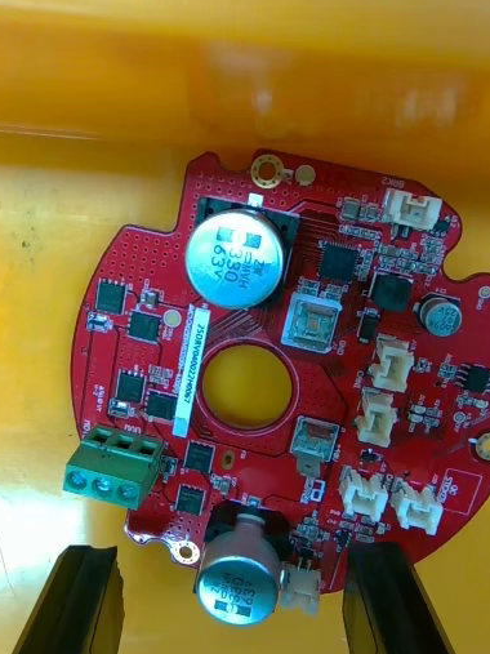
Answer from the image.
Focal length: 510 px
Q: does the camera sit more than 48 millimetres from the spot at pixel (43,289)
Answer yes or no.
A: yes
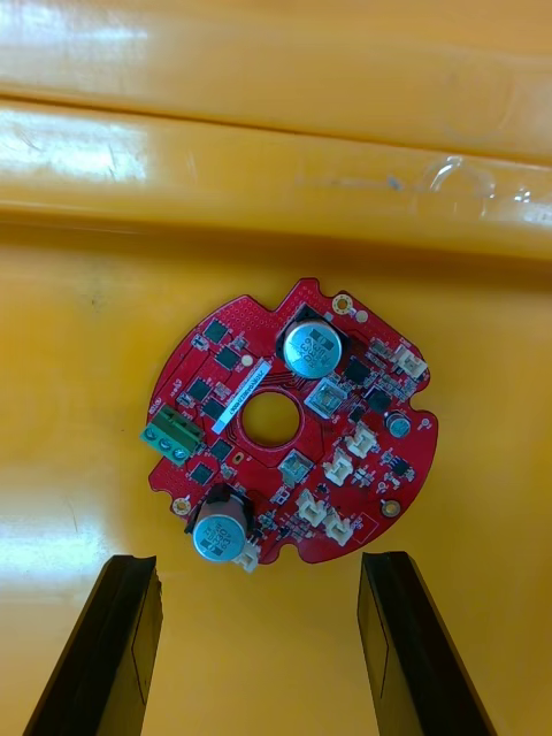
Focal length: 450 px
Q: does the camera sit more than 80 millimetres from the round red circuit board at (293,420)
Answer yes or no.
A: yes
